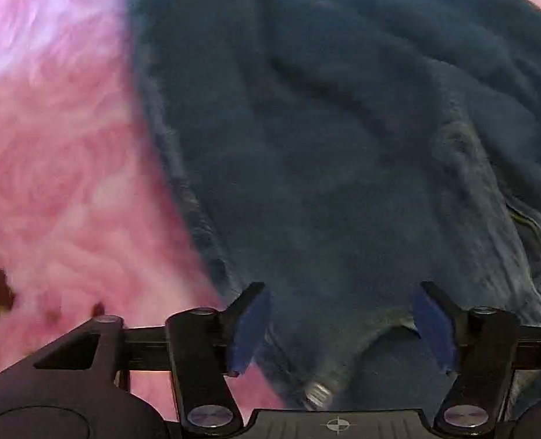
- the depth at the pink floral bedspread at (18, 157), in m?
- 0.270 metres
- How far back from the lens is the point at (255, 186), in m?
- 0.235 metres
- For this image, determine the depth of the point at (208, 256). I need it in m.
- 0.240 metres
